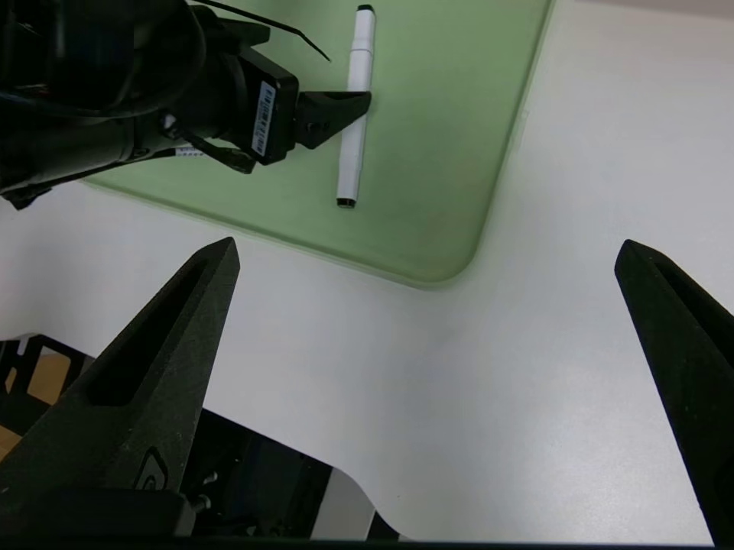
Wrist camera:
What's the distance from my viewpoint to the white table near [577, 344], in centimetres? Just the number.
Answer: 31.7
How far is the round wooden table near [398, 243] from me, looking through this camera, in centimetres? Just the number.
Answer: Can't see any round wooden table
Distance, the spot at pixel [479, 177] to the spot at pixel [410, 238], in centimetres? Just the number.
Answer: 6.4
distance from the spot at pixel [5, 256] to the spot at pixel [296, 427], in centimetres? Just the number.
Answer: 33.3
